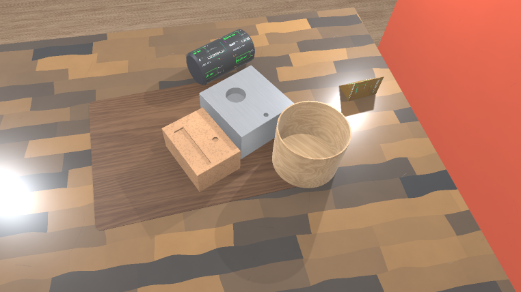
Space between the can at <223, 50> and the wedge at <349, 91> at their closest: 17.5 centimeters
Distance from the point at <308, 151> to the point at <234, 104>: 15.0 centimeters
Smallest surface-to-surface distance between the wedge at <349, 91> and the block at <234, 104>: 13.3 centimeters
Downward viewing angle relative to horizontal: 54°
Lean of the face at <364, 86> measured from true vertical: 0°
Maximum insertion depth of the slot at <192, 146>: 0.3 centimeters
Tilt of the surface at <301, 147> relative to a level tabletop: 0°
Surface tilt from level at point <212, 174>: 90°
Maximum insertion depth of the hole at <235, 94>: 1.5 centimeters
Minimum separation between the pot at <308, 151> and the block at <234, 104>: 1.0 centimeters
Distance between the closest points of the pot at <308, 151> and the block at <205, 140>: 5.5 centimeters
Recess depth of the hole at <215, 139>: 0.4 centimeters
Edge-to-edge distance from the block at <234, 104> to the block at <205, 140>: 0.7 centimeters
